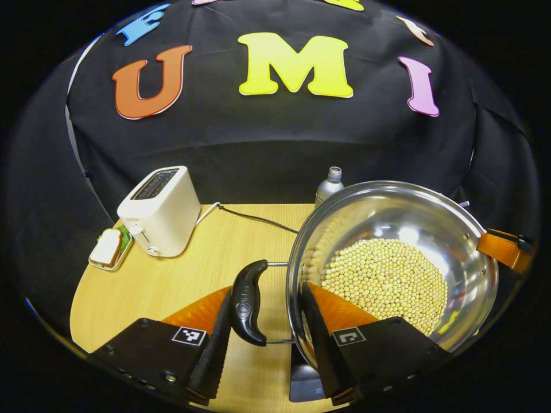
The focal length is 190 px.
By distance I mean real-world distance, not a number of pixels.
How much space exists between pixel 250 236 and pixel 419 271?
368 mm

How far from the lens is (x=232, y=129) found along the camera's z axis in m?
0.510

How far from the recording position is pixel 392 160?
1.751ft

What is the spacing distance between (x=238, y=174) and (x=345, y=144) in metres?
0.365

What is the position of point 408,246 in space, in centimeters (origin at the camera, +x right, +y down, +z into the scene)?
(18.5, 6.2, 20.0)

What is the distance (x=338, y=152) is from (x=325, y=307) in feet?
1.771

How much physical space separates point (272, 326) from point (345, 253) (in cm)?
18.8

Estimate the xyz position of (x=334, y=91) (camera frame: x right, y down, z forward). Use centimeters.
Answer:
(17.8, -39.9, 43.5)

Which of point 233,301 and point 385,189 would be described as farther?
point 385,189

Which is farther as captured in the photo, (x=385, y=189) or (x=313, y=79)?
(x=313, y=79)

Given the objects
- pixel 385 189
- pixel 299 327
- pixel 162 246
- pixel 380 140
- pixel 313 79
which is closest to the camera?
pixel 299 327

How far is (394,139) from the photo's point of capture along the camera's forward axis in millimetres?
488

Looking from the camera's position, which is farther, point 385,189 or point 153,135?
point 153,135

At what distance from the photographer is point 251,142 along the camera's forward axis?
53.5cm

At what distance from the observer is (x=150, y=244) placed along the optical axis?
1.085 feet

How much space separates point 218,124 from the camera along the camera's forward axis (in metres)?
0.497

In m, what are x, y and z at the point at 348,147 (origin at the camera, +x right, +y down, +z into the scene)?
(0.229, -0.212, 0.522)

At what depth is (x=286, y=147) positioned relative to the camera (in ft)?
1.782

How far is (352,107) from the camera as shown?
45.6cm

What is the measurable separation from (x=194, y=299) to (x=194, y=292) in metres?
0.018

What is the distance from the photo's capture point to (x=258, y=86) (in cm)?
43.0

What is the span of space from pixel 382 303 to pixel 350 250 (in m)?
0.087

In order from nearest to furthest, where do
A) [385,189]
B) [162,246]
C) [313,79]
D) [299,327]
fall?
1. [299,327]
2. [385,189]
3. [162,246]
4. [313,79]
